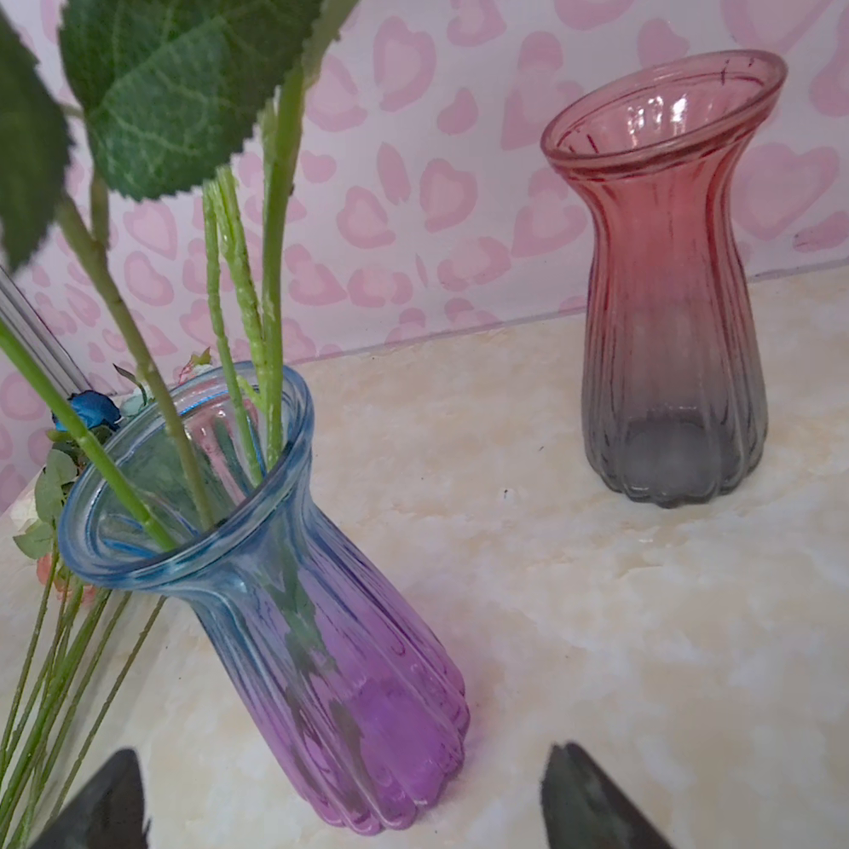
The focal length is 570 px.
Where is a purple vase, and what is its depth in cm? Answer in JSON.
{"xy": [349, 682], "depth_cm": 24.0}
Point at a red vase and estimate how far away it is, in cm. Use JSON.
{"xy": [695, 419], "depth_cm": 32.3}
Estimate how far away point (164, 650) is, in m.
0.455
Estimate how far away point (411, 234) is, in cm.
58.9
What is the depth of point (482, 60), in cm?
47.3
